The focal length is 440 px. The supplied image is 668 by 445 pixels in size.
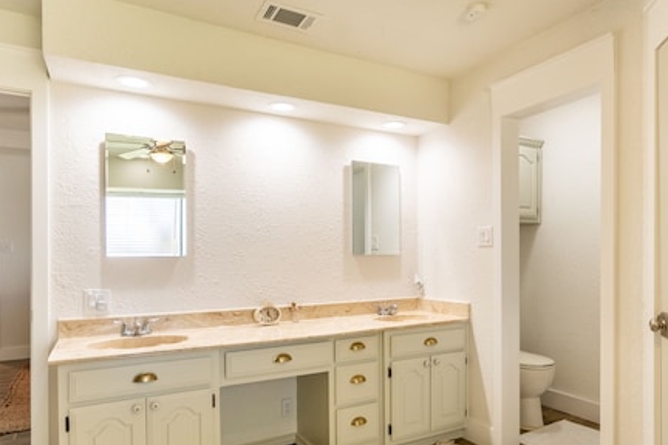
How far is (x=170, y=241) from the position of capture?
2.56 meters

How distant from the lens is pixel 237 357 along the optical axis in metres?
2.18

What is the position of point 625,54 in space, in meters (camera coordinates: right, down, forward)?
(1.35, -0.77, 2.04)

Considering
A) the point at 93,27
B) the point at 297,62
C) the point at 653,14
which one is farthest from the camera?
the point at 297,62

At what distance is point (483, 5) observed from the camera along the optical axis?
87.5 inches

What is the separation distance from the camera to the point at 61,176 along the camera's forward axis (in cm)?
238

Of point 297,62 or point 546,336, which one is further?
point 546,336

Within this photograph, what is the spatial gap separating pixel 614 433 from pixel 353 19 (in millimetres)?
2410

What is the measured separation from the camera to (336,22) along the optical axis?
242 centimetres

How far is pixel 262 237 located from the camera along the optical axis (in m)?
2.81

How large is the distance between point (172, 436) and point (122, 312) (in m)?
0.78

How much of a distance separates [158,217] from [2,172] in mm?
4090

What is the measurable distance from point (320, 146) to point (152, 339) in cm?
159

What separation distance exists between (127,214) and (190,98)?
0.74 m

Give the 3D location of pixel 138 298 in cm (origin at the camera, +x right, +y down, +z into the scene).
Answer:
(-108, 43, 249)

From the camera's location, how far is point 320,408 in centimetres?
251

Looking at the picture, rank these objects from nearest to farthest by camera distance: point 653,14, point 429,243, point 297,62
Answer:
point 653,14
point 297,62
point 429,243

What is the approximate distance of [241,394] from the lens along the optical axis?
2675mm

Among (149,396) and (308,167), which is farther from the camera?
(308,167)

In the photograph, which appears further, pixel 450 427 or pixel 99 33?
pixel 450 427

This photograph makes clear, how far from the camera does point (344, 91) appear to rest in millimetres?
2763

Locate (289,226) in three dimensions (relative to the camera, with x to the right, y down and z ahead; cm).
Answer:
(-28, 4, 290)

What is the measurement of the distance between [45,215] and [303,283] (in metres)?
1.45
